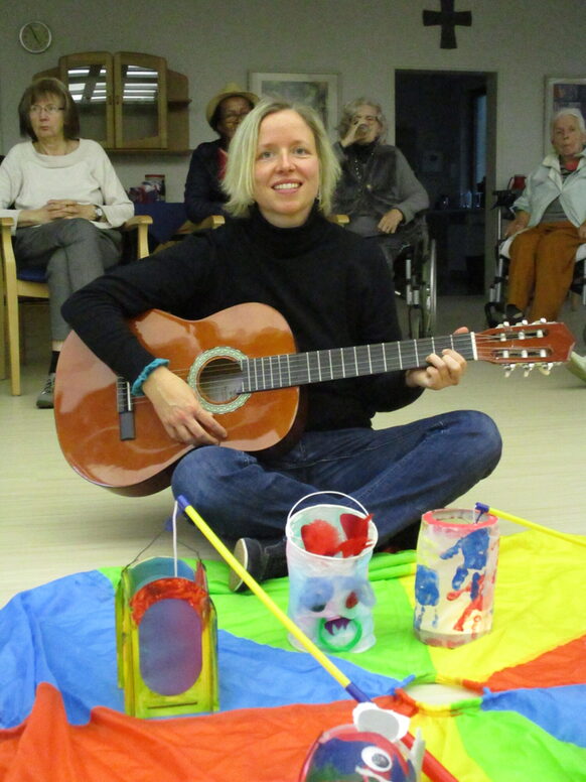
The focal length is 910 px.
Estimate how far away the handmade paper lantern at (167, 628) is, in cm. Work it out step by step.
Endpoints: (163, 557), (170, 717)
Real size ~ 20.3 cm
Size in the image = sqrt((170 - 163)**2 + (717 - 557)**2) = 160 px
Distance = focal length * real size / size in the image = 910 * 20.3 / 160 = 115.5 cm
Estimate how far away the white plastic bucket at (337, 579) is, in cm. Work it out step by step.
Endpoints: (332, 491), (332, 653)
Real size ~ 23.6 cm
Size in the image = 653 - 491 = 162 px
Distance = focal length * real size / size in the image = 910 * 23.6 / 162 = 132.6 cm
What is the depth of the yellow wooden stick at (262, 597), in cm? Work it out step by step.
Endpoints: (177, 500), (361, 702)
Real size ~ 36.1 cm
Size in the image = sqrt((361 - 177)**2 + (702 - 500)**2) = 273 px
Distance = focal length * real size / size in the image = 910 * 36.1 / 273 = 120.3 cm
